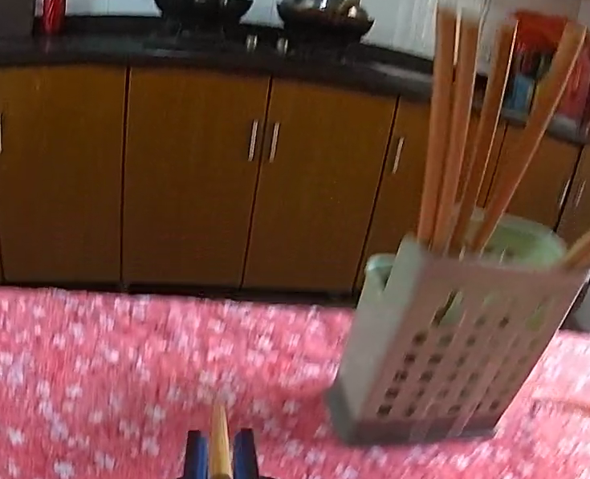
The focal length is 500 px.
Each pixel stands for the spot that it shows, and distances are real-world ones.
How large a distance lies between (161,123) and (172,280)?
50.1cm

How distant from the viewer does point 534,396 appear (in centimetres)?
38.8

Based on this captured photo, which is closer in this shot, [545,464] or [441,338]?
[441,338]

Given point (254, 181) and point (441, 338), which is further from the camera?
point (254, 181)

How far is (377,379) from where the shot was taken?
27.6cm

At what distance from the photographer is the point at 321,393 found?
0.338 meters

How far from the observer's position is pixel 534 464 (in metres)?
0.309

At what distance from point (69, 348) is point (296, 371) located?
16.8 centimetres

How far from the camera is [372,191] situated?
1.527 metres

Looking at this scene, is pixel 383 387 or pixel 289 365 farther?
pixel 289 365

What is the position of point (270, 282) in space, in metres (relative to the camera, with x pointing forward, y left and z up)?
(1.592, 0.080, -0.137)

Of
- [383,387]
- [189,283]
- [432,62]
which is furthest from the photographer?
[432,62]

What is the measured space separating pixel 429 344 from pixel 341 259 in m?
1.350

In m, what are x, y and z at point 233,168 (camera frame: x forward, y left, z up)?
(1.396, 0.169, 0.206)

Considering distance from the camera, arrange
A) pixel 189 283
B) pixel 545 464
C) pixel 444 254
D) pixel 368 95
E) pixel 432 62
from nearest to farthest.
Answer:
pixel 444 254, pixel 545 464, pixel 368 95, pixel 189 283, pixel 432 62

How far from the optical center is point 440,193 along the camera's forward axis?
20.9cm

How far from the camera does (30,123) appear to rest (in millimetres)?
1180

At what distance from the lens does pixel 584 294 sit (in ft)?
6.499

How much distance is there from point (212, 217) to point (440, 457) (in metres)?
1.213

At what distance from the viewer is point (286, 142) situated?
1.397m

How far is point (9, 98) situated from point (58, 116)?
0.493ft

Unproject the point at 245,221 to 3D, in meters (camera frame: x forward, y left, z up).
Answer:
(1.477, 0.148, 0.054)

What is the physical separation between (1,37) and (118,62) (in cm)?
70.2
